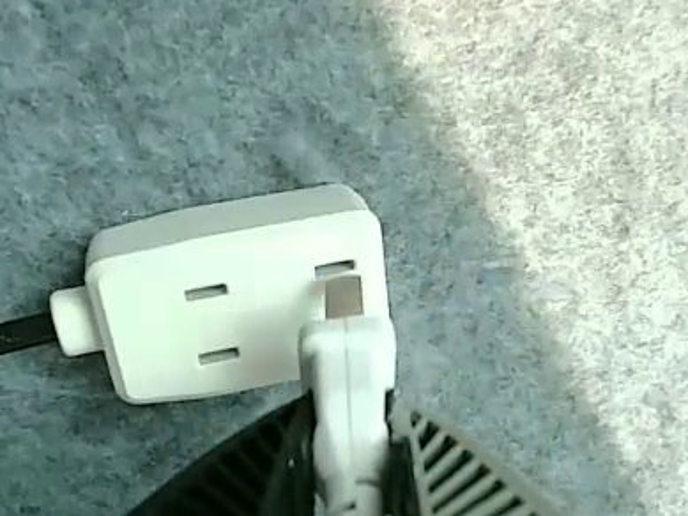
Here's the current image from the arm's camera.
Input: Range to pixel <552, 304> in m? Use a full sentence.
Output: Relative to the camera, pixel <552, 304> sits at a depth of 0.173 metres.
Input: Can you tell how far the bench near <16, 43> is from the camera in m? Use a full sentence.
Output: In this image, the depth of the bench near <16, 43> is roughly 0.133 metres.
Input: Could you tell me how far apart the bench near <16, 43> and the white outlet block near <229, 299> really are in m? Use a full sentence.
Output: The distance of the bench near <16, 43> from the white outlet block near <229, 299> is about 0.053 metres.
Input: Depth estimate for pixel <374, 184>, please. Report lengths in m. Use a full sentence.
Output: From the viewpoint of this photo, pixel <374, 184> is 0.154 metres away.
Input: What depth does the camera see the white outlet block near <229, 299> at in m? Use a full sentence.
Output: The camera sees the white outlet block near <229, 299> at a depth of 0.136 metres.
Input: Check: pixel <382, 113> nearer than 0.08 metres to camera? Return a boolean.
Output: False
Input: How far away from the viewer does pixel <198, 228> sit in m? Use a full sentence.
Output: From the lens, pixel <198, 228> is about 0.137 metres away.
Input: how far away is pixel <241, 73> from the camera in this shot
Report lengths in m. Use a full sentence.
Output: The z-distance from the camera to pixel <241, 73> is 0.142 metres.
